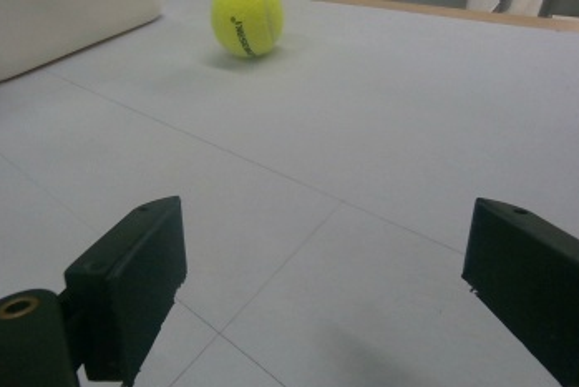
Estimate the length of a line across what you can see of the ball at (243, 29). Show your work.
Physical span ≈ 6.3 cm
Endpoints: (213, 29), (282, 29)
Span in pixels = 282 − 213 = 69 px
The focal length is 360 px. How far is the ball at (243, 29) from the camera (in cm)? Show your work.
Distance = focal length × physical span / span in pixels = 360 × 6.3 / 69 = 32.9 cm
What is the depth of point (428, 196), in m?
0.194
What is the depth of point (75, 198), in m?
0.218
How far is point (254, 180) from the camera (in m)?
0.216
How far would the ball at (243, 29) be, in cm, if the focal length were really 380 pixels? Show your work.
Distance = focal length × physical span / span in pixels = 380 × 6.3 / 69 = 34.7 cm
